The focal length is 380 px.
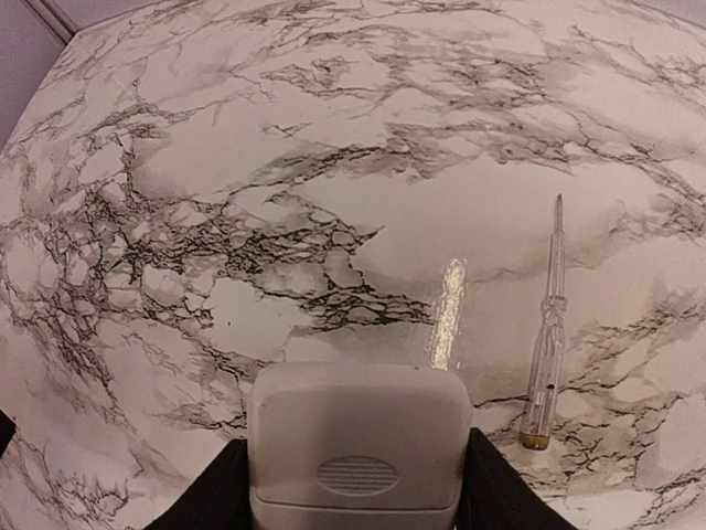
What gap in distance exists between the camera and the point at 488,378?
0.556ft

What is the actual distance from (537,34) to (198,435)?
14.15 inches

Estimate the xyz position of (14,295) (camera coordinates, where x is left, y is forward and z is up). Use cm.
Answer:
(30.1, 25.6, -3.0)

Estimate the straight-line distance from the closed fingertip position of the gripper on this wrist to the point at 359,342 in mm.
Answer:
95

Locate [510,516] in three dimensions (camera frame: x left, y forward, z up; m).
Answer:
(-0.034, 0.061, -0.052)

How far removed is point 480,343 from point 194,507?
150 millimetres

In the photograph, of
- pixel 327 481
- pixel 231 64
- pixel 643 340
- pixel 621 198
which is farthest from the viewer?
pixel 231 64

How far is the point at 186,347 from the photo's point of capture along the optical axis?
0.205 m

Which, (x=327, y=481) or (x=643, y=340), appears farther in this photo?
(x=643, y=340)

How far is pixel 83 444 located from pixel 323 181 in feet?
0.792

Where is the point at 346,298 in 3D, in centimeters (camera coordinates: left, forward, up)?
(-0.1, 19.6, -1.9)

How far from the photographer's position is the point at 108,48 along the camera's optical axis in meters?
0.353

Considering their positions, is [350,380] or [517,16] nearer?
[350,380]

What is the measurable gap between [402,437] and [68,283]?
28.1 cm

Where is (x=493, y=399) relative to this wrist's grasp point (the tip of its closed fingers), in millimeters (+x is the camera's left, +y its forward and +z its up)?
(-69, 72, -15)

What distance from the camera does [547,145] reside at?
0.201 meters

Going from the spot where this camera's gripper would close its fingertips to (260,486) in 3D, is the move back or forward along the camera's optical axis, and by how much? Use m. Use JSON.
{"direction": "back", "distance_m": 0.017}

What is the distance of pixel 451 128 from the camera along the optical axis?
0.217 metres

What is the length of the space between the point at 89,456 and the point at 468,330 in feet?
0.831

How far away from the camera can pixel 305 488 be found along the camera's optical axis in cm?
7.7

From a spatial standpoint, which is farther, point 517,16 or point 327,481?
point 517,16

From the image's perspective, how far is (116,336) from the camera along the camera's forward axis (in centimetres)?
21.8

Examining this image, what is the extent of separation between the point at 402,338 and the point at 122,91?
1.130 feet

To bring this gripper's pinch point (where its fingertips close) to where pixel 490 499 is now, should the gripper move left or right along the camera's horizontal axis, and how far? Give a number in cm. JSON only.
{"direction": "right", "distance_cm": 3.1}

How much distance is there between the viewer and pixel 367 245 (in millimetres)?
204

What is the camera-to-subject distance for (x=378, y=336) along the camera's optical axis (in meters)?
0.187

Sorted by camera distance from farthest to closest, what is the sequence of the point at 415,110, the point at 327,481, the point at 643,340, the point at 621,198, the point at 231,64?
the point at 231,64 > the point at 415,110 > the point at 621,198 > the point at 643,340 > the point at 327,481
